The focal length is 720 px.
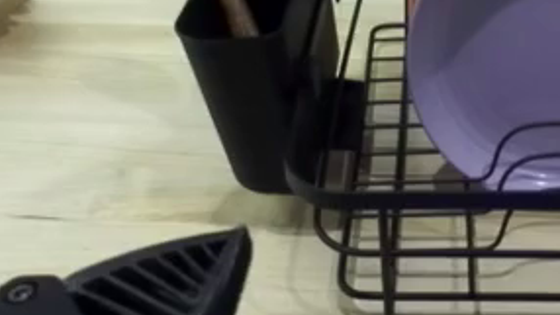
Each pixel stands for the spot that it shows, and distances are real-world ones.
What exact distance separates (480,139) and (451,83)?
3.7 cm

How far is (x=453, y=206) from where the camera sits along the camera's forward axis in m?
0.277

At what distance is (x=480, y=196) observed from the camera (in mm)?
275

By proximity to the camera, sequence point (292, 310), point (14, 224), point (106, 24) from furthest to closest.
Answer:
point (106, 24)
point (14, 224)
point (292, 310)

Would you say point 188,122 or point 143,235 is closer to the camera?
point 143,235

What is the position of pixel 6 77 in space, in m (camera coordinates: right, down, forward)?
(-0.200, -0.060, 0.578)

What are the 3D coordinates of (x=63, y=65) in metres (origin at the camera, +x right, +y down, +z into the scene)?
(-0.162, -0.070, 0.583)

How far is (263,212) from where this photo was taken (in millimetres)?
426

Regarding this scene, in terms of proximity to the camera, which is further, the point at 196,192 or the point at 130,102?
the point at 130,102

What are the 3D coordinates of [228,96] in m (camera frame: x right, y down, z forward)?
(-0.023, -0.029, 0.349)

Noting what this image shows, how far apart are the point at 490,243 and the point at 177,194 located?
0.622ft

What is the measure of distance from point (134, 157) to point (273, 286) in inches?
5.93

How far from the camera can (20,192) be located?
1.533 feet

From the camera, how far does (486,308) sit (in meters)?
0.350

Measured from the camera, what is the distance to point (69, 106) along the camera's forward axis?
21.15 inches

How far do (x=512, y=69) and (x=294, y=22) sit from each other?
0.125m

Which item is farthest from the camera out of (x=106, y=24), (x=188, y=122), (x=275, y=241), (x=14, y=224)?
(x=106, y=24)

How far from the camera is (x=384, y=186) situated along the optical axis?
16.86 inches

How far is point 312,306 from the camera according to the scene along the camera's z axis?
367 mm

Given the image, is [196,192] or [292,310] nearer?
[292,310]

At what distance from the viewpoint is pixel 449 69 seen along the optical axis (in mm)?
386

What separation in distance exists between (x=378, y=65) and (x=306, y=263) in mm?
198

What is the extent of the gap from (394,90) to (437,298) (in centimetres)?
19.6
